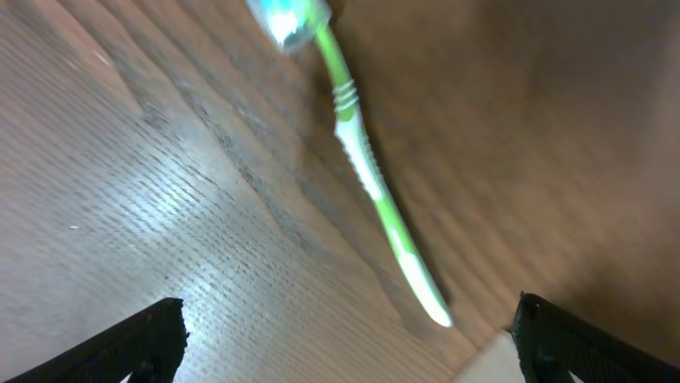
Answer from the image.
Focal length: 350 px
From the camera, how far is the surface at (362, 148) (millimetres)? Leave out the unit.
153
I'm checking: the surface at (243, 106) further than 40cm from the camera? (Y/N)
N
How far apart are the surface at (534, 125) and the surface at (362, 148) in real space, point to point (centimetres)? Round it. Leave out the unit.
8
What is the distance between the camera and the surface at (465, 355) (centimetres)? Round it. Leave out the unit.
20
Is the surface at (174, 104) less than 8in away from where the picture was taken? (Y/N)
Y
